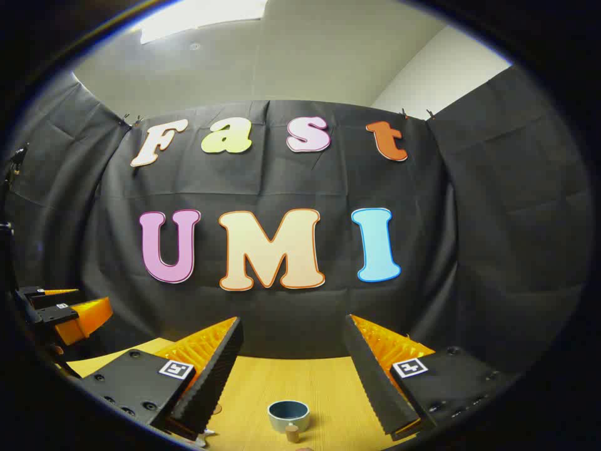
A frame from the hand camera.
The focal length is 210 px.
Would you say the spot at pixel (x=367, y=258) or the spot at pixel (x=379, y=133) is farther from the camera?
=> That would be the spot at pixel (x=379, y=133).
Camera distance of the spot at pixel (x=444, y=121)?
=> Depth: 83.4 cm.
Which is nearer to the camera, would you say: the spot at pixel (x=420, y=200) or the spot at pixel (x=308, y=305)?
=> Looks like the spot at pixel (x=308, y=305).
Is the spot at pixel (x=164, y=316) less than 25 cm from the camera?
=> No.
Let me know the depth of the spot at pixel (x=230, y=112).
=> It's 85.7 cm away.
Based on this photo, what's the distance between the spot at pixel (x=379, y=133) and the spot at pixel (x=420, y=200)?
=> I'd say 45.0 cm.
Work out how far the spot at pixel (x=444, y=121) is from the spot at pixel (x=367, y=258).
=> Close to 108.7 cm.
